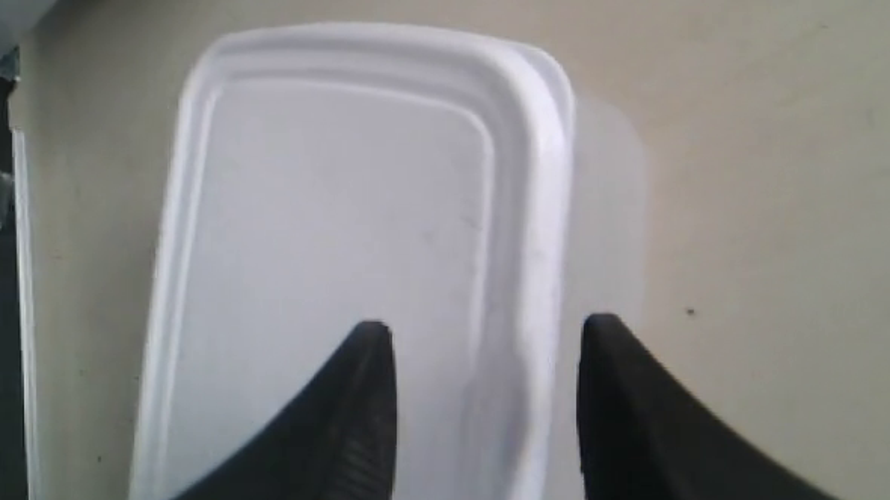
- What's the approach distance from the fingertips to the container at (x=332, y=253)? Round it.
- 6 centimeters along the approach axis.
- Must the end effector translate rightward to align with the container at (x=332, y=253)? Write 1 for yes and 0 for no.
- 0
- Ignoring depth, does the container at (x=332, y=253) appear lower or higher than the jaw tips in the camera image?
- The container at (x=332, y=253) is higher in the camera image.
